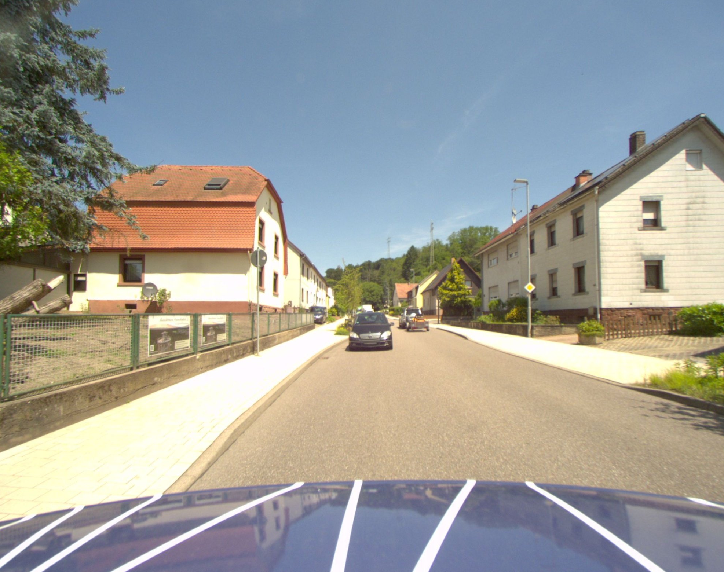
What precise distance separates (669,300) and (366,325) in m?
14.9

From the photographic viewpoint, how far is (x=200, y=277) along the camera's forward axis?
18635 millimetres

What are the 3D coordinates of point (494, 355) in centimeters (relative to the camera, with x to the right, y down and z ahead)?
(479, 254, 1203)

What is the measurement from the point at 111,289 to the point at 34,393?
17.5 metres

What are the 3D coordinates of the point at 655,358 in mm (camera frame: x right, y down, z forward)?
(8923, 2240, 10122)

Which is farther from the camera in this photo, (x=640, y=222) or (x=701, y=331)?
(x=640, y=222)

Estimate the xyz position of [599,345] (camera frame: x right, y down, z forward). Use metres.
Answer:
(9.11, 2.34, 12.80)

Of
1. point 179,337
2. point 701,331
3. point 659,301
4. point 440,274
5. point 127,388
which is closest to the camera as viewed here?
point 127,388

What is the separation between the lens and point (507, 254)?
2741 cm

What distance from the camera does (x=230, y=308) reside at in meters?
18.4

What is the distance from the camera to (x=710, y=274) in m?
16.6

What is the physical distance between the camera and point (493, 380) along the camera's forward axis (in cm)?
767

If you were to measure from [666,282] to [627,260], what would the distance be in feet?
7.11

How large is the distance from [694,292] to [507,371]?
48.0 ft

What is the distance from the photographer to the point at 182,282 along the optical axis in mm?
18578

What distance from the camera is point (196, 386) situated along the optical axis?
675cm

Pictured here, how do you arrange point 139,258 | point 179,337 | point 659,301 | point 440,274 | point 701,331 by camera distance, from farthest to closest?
point 440,274
point 139,258
point 659,301
point 701,331
point 179,337

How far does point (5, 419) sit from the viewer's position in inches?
129

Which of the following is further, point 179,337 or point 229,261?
point 229,261

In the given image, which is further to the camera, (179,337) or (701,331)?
(701,331)

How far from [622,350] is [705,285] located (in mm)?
9198

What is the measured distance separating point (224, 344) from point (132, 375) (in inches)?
144

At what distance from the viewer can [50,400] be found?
375 centimetres
